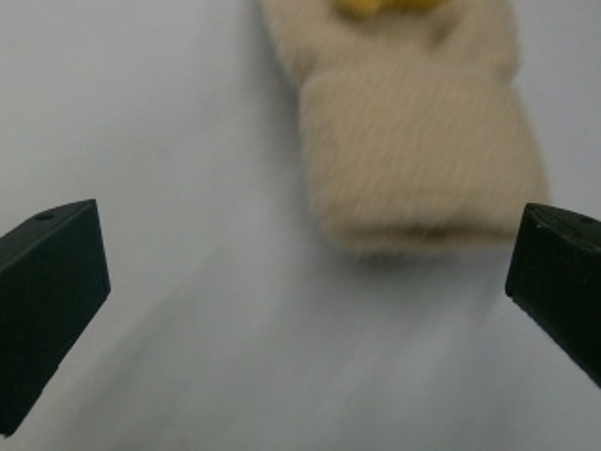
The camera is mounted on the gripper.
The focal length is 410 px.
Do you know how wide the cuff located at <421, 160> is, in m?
0.063 m.
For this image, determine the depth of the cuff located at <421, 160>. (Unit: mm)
110 mm.
